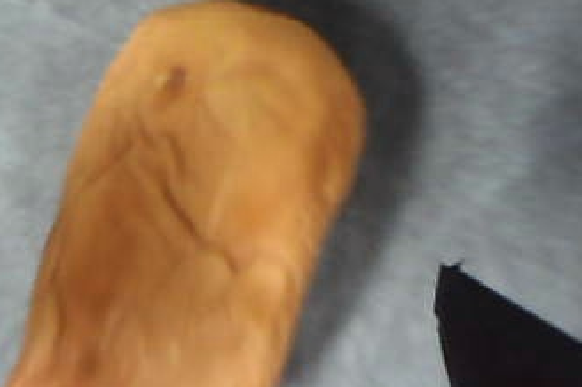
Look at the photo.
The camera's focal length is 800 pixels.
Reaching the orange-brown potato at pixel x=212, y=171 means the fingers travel 0.4 cm to the right, 2.0 cm up and 0.3 cm forward.
